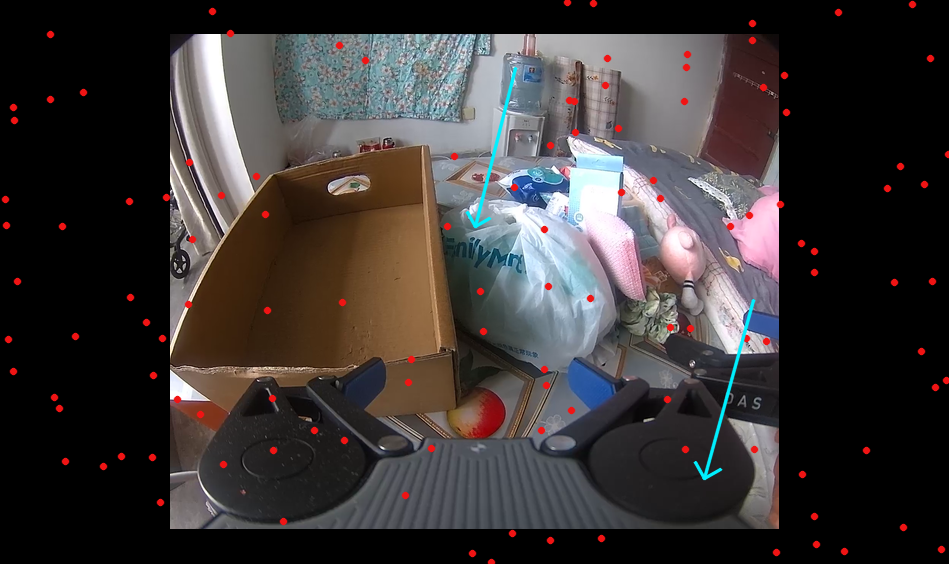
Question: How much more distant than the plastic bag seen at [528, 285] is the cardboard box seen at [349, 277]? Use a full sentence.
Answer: From the viewpoint, the cardboard box seen at [349, 277] is farther than the plastic bag seen at [528, 285] by approximately 0.111 metres.

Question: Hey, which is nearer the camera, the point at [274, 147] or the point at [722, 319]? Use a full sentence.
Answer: Checking the point at [274, 147] against the point at [722, 319], the one with less depth is the point at [722, 319].

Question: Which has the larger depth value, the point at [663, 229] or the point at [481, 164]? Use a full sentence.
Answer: Comparing the point at [663, 229] with the point at [481, 164], the object at greater depth is the point at [481, 164].

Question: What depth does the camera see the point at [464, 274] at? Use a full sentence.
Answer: From the lens, the point at [464, 274] is about 0.279 metres away.

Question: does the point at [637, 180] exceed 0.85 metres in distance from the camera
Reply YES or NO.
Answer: NO

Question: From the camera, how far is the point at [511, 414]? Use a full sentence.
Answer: The point at [511, 414] lies at roughly 0.259 metres from the camera.

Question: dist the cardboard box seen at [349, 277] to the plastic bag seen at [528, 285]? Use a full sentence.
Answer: From the cardboard box seen at [349, 277] to the plastic bag seen at [528, 285] it is 0.250 metres.

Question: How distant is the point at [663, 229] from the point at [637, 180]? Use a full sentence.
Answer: The real-world distance between the point at [637, 180] and the point at [663, 229] is approximately 0.126 metres.

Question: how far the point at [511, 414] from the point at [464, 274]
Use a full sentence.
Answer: The direct distance between the point at [511, 414] and the point at [464, 274] works out to 0.146 metres.

